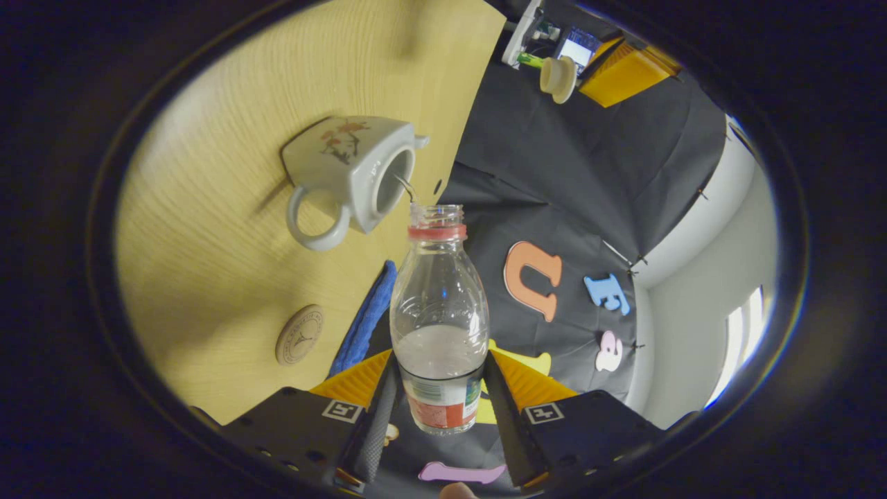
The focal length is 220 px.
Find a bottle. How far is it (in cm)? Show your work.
Position in the image: (438, 299)
Endpoints: (389, 319), (488, 319)
Span in the image = 488 - 389 = 99 px
True span ≈ 5.3 cm
Distance from the camera = focal length · true span / span in the image = 220 · 5.3 / 99 = 11.8 cm
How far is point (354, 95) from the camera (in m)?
0.127
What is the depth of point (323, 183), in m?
0.103
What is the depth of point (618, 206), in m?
1.072
